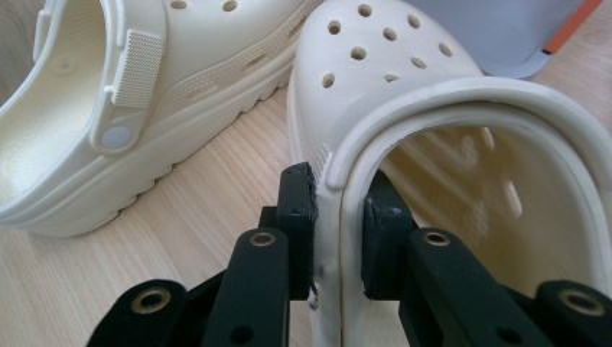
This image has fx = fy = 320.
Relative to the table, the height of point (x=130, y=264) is 0.0 cm.
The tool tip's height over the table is 7.9 cm.
